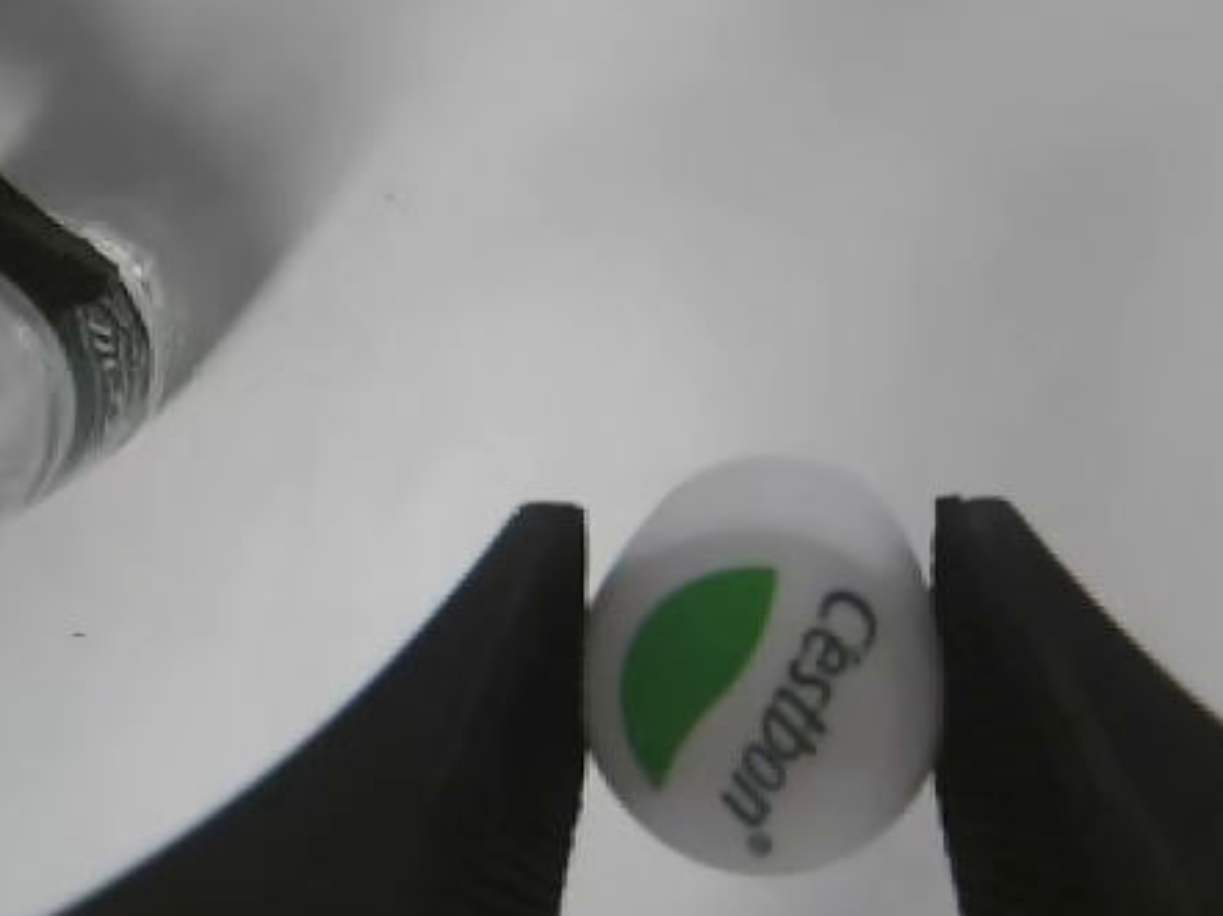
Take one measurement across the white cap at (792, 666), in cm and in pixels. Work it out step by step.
True size: about 2.8 cm
Edge pixels: (587, 666), (939, 666)
Size in pixels = 939 - 587 = 352 px
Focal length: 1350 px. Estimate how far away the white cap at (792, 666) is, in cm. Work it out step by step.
Depth = focal length * true size / size in pixels = 1350 * 2.8 / 352 = 10.7 cm
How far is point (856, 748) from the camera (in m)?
0.107
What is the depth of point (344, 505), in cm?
32.1
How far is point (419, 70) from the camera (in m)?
0.311
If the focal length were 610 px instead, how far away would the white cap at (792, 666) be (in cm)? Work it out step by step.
Depth = focal length * true size / size in pixels = 610 * 2.8 / 352 = 4.9 cm
